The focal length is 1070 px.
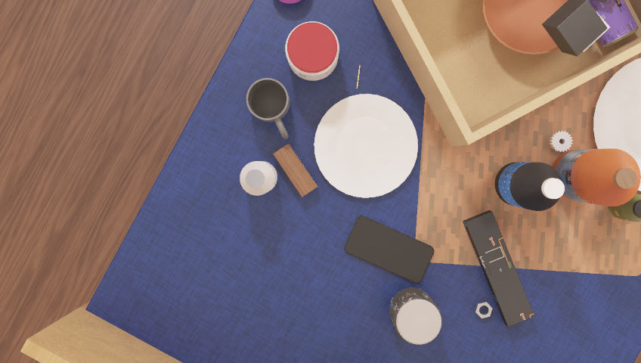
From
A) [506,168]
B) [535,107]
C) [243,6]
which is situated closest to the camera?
[535,107]

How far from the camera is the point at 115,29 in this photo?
265.7 cm

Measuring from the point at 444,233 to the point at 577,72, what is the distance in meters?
0.35

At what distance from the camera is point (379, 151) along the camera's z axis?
1847 mm

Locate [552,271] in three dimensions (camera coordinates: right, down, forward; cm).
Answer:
(40.1, 15.6, 185.5)

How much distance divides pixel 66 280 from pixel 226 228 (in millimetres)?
956

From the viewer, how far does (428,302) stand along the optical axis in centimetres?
170.9

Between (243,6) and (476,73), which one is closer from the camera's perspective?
(476,73)

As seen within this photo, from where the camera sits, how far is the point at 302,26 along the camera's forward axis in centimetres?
171.0

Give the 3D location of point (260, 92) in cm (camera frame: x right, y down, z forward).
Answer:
(-10.4, -15.3, 184.6)

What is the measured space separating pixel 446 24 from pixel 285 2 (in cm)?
28.0

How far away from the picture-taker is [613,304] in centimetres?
185.6

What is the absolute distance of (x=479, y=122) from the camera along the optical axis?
1.85m

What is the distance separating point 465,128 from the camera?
1.63 meters

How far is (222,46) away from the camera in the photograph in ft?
8.72

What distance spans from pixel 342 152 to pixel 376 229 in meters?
0.14

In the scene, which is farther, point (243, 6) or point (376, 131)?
point (243, 6)
